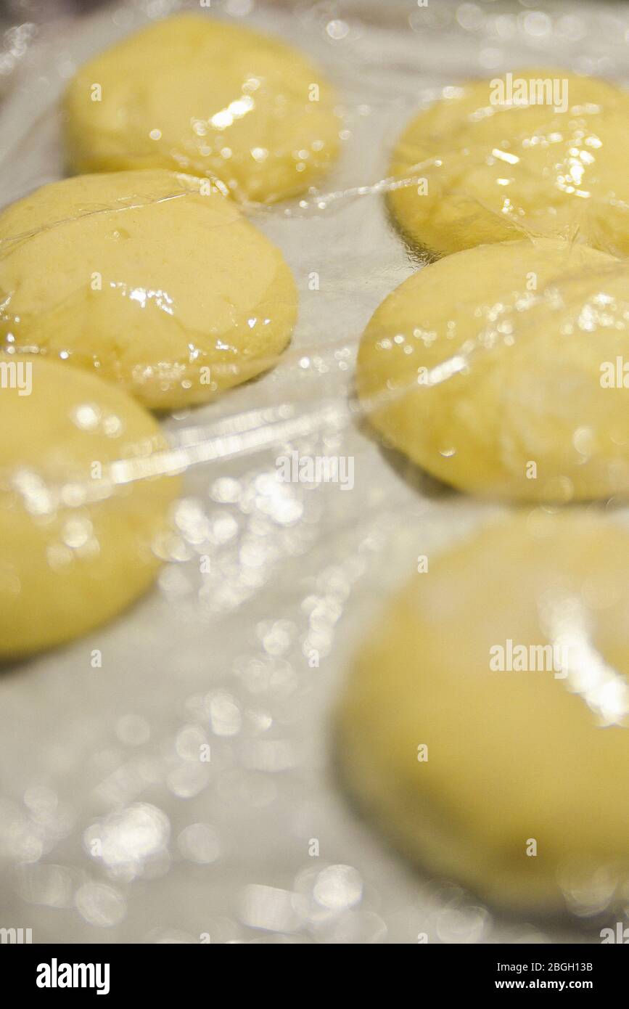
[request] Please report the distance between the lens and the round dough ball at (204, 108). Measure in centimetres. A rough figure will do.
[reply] About 40cm
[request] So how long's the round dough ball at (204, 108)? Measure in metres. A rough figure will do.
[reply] About 0.09m
